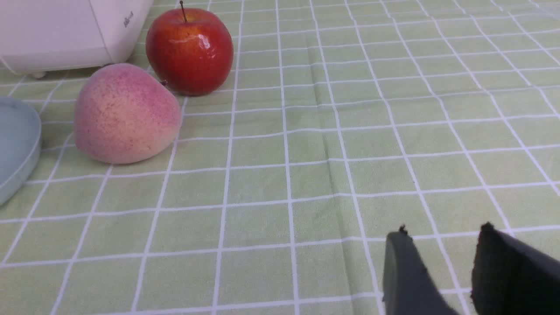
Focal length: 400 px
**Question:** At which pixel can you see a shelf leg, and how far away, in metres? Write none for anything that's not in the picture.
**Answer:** none

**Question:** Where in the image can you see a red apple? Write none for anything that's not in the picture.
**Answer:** (189, 50)

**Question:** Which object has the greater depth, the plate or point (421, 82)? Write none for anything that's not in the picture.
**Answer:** point (421, 82)

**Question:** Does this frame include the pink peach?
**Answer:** Yes.

